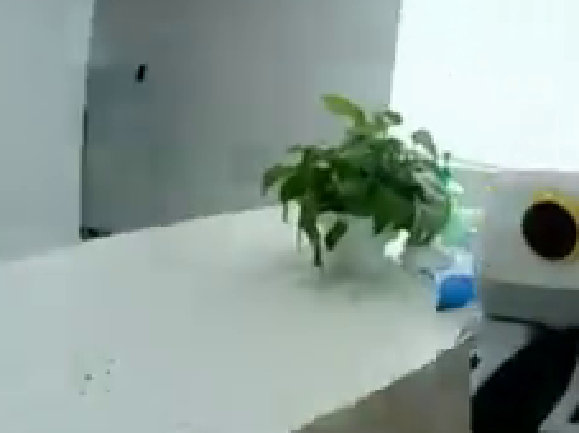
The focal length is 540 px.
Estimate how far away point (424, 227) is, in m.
1.133
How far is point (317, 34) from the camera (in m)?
2.713
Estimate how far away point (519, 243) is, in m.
0.201
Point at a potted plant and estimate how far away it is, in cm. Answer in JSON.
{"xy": [363, 189], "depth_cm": 99.3}
